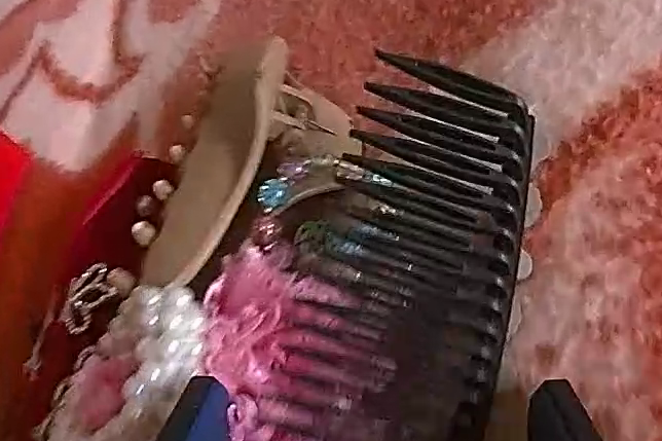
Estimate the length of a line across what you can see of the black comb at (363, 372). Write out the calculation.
Physical size ≈ 4.3 cm
Endpoints: (283, 347), (490, 413)
Size in pixels = √((490 - 283)² + (413 - 347)²) = 217 px
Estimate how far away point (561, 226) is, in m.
0.140
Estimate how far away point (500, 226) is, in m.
0.132
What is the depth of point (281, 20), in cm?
25.1
